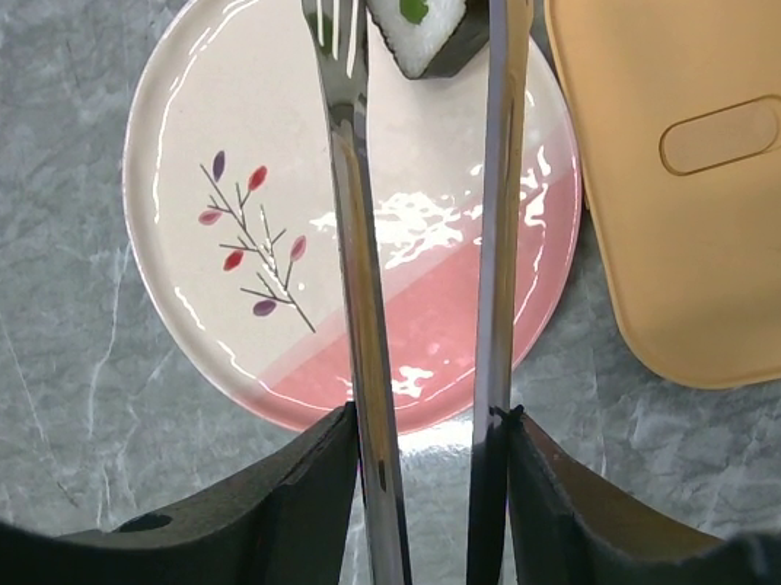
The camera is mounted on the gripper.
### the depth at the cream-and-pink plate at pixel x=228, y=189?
26.0cm

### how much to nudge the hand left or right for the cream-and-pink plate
10.0cm left

